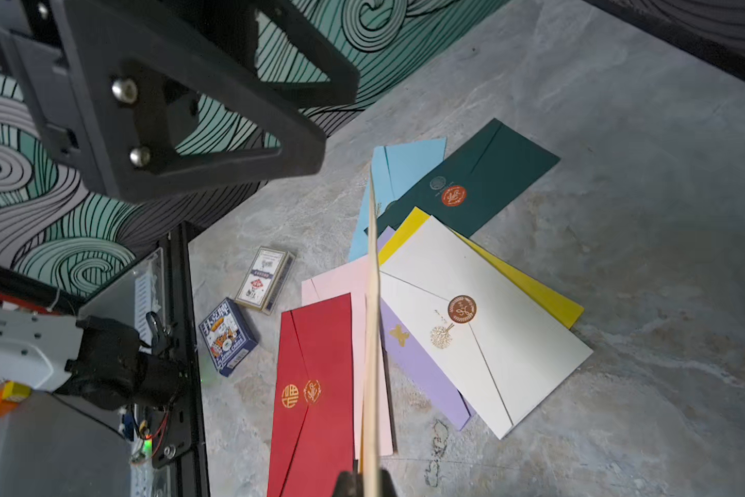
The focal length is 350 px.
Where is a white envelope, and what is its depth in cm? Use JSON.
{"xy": [511, 354], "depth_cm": 33.2}
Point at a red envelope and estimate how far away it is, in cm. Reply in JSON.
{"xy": [312, 453], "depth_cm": 37.8}
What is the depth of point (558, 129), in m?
0.401
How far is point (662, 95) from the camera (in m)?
0.364
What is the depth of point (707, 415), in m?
0.261
